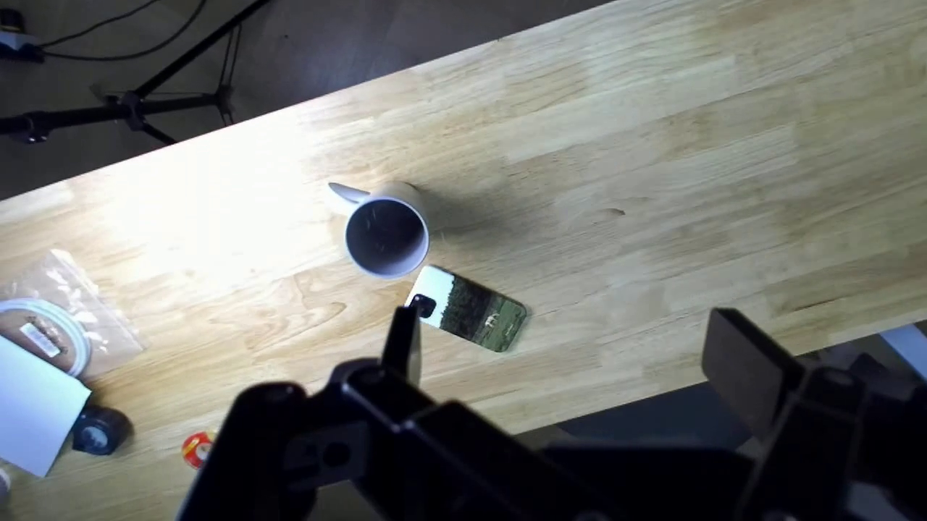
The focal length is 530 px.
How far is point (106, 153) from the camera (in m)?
1.318
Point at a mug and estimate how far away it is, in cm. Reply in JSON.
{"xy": [387, 238], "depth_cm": 64.0}
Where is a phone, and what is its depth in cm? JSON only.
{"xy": [469, 310], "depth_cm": 68.6}
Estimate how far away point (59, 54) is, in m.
1.211
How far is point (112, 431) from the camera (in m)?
0.693
